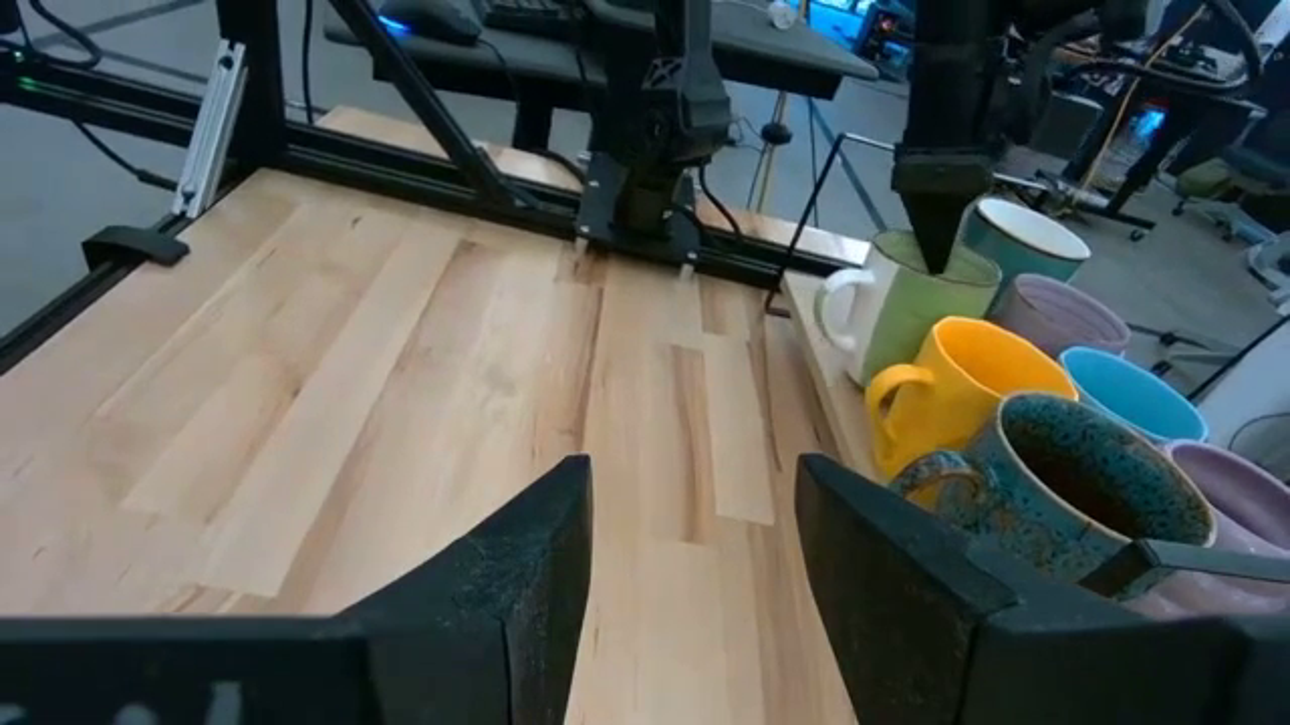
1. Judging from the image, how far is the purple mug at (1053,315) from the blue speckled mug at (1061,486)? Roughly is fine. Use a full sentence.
From the purple mug at (1053,315) to the blue speckled mug at (1061,486) it is 7 inches.
